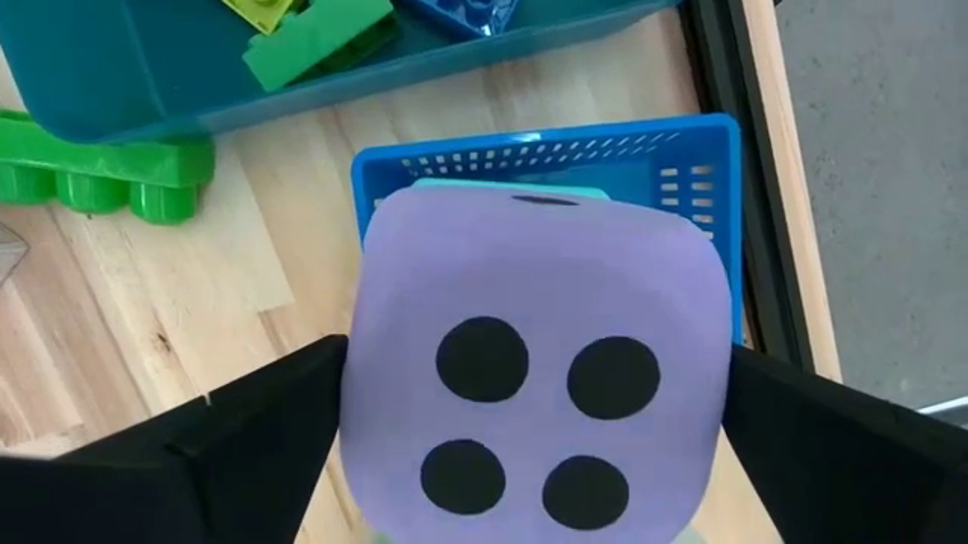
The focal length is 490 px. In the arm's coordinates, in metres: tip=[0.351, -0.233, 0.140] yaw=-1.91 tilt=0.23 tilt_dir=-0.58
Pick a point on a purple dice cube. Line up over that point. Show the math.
Purple dice cube: pixel (530, 384)
Where the gripper would land: (532, 357)
Error right in the picture ≈ -0.003 m
Error up in the picture ≈ 0.000 m
Picture right, in the arm's axes = (cos(yaw), sin(yaw)) = (cos(-1.91), sin(-1.91)) = (-0.333, -0.943)
Picture up, in the arm's axes = (-sin(yaw), cos(yaw)) = (0.943, -0.333)
Move = error right * picture right + error up * picture up = -0.003 * (-0.333, -0.943) + 0.000 * (0.943, -0.333) = (0.001, 0.003) m
New position = tip + move = (0.351, -0.233) + (0.001, 0.003) = (0.352, -0.230) m
Length of the move = sqrt(0.001^2 + 0.003^2) = 0.003 m
Lined up to begin with (within 0.02 m)? 0.003 < 0.02, so yes
